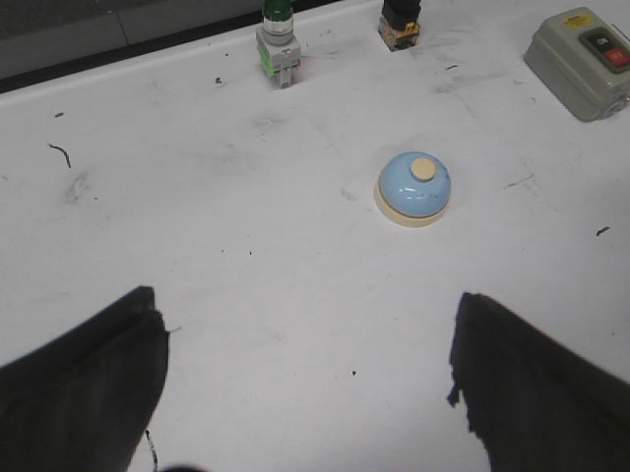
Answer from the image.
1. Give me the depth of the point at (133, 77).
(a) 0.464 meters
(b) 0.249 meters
a
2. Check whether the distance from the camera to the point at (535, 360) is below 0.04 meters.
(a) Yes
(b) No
b
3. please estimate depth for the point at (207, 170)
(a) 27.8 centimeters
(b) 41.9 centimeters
b
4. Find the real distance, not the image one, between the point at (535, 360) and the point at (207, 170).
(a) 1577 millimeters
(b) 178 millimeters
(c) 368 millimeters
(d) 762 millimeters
c
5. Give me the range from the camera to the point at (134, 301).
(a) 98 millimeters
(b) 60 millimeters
a
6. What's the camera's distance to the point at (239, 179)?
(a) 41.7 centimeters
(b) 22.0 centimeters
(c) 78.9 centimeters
a
